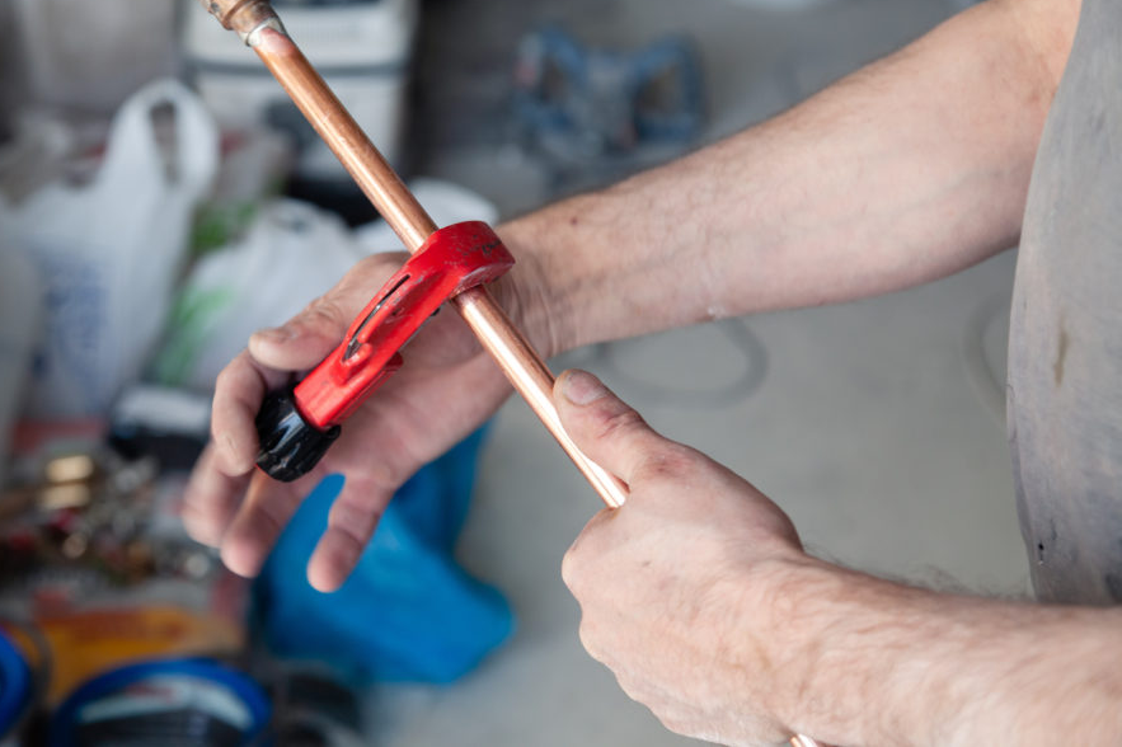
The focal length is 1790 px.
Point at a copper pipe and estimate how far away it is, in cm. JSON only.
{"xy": [417, 234], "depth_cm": 74.4}
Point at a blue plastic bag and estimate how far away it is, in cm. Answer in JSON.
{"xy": [388, 587], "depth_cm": 132.0}
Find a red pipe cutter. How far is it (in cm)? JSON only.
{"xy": [372, 348], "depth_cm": 75.2}
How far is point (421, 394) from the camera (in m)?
0.87
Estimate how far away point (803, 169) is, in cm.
85.6
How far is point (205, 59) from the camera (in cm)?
180.9
